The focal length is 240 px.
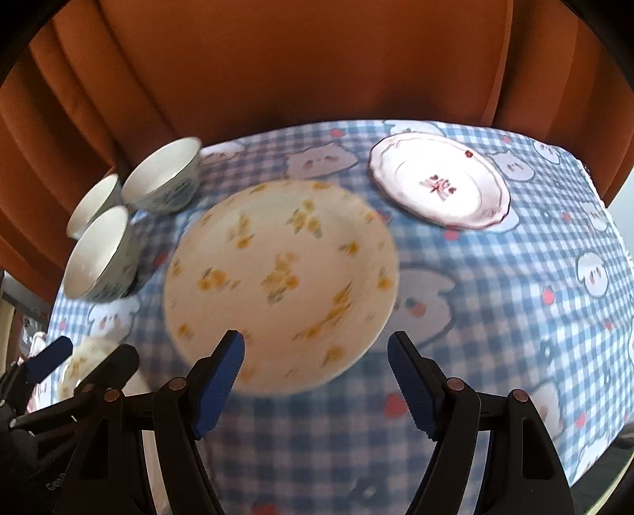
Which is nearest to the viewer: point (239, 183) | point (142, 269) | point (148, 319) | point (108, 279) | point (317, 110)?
point (108, 279)

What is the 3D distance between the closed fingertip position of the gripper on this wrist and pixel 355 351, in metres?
0.04

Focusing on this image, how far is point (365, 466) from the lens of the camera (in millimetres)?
137

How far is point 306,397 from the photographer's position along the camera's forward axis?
0.559 ft

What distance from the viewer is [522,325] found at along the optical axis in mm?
169

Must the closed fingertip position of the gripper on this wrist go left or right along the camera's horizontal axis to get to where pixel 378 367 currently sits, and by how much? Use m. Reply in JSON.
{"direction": "right", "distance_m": 0.048}

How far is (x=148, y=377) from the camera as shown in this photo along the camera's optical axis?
185 millimetres

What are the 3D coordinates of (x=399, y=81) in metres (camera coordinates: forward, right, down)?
(0.286, 0.134, -0.306)

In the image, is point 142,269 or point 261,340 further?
point 142,269

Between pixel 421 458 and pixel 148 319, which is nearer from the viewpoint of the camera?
pixel 421 458

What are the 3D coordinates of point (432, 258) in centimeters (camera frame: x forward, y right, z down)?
(21.8, 11.3, -1.3)

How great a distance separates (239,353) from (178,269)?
143 mm

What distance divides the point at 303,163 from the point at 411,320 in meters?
0.24

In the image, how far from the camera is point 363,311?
0.17 meters

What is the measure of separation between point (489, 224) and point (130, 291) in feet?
1.34

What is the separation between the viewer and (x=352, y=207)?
0.21m

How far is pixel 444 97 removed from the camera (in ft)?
0.97

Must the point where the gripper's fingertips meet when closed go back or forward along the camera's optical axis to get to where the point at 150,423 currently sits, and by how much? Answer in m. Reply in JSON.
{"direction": "back", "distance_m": 0.072}

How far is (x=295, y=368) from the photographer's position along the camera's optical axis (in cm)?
15.1

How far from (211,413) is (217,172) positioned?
344mm

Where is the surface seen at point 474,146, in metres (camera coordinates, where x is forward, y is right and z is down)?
(0.312, 0.273, -0.214)

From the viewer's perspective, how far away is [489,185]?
23.2 cm

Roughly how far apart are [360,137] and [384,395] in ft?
1.13

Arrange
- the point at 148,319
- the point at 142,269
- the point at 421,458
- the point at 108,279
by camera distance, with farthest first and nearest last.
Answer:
the point at 142,269 → the point at 148,319 → the point at 108,279 → the point at 421,458

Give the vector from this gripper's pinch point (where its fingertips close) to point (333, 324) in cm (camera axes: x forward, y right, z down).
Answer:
(4.3, 1.2, 0.1)

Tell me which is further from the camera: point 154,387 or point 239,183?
point 239,183

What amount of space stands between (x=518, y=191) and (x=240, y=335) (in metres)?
0.40
